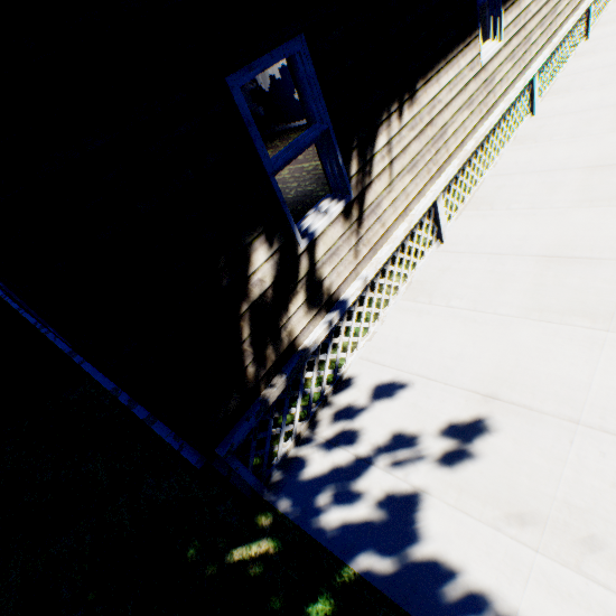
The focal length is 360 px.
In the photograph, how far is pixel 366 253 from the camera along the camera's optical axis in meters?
4.66

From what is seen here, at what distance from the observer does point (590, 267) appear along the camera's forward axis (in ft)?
15.6

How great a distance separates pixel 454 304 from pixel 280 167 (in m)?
3.14

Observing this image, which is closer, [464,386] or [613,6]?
[464,386]

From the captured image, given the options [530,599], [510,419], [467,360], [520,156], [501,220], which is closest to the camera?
[530,599]

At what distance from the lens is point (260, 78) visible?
486 inches

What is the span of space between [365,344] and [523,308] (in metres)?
2.02

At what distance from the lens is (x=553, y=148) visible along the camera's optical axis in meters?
7.32

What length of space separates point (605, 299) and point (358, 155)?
331cm

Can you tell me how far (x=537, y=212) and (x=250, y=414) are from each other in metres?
5.58

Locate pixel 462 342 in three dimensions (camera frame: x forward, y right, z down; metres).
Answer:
(4.60, 1.94, 0.44)

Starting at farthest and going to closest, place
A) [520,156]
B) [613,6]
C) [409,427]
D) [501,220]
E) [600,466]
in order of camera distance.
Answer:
[613,6]
[520,156]
[501,220]
[409,427]
[600,466]

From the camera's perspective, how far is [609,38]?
34.7 feet

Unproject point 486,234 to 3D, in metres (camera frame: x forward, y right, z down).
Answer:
(6.07, 2.91, -1.18)

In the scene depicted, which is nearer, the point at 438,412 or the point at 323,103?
the point at 323,103

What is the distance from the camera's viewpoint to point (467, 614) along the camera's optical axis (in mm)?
2647

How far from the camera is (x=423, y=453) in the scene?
12.1 ft

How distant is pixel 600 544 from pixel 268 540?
2824 millimetres

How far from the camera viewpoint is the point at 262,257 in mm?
3402

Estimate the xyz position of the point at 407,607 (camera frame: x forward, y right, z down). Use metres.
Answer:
(2.79, 0.80, 2.41)

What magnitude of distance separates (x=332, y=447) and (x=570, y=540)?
221 centimetres

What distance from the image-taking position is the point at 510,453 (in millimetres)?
3413
